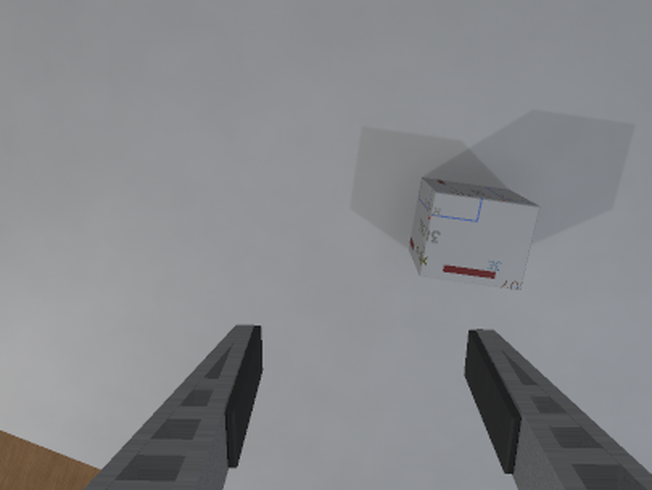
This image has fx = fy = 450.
> Which object, the box at 472,234 or point 649,444, has more distance to the camera?
point 649,444
> Which object, point 300,245 or point 446,477, has more distance to the camera?
point 446,477
> Which object, point 276,400 or point 483,228, has more distance to the camera?
point 276,400
> please estimate depth for point 41,174
Answer in cm.
39.7
> In this picture, how far from the camera is point 353,376, in cm?
44.5
> Find the distance between the box at 472,234 and point 41,174. Answer in cm.
36.8
